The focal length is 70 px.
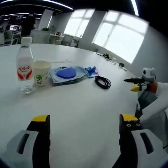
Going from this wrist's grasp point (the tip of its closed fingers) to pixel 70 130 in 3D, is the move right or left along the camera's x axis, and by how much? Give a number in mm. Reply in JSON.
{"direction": "left", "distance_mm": 35}

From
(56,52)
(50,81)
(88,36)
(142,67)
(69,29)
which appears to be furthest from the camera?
(69,29)

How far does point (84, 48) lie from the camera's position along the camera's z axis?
9.496 ft

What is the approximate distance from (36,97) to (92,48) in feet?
9.430

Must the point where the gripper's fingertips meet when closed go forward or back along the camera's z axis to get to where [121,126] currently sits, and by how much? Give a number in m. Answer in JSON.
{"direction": "back", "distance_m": 0.049}

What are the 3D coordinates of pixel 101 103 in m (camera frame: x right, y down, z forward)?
(0.076, 0.084, 0.306)

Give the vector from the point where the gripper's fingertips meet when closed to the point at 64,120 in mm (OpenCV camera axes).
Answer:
(-54, 55, 64)

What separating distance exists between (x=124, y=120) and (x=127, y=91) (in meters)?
0.530

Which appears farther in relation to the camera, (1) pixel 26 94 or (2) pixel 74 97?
(2) pixel 74 97

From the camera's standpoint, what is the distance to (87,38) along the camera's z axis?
2.667 meters

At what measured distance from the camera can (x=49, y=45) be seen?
0.758 m

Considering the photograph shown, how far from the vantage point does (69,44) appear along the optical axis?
2.651 m

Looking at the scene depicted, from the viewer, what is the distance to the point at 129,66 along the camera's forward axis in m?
1.930

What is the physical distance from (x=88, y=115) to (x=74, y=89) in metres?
0.128

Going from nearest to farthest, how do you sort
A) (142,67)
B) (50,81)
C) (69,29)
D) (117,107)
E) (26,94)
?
(26,94) → (50,81) → (117,107) → (142,67) → (69,29)

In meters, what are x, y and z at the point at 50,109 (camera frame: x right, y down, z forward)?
(-0.102, 0.076, 0.196)

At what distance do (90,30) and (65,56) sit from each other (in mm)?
2756

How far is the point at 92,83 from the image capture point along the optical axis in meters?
0.409

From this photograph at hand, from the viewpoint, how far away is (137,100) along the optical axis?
0.469 metres

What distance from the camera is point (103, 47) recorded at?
2372 mm

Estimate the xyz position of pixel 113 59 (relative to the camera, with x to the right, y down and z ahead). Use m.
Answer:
(0.713, -0.593, 1.634)

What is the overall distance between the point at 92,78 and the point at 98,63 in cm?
41.3

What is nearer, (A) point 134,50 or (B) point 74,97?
(B) point 74,97

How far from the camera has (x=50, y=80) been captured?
29.8 centimetres

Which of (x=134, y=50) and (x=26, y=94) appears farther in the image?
(x=134, y=50)

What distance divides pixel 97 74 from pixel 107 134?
41.4 centimetres

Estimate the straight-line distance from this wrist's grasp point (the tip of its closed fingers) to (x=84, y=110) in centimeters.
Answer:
12.6
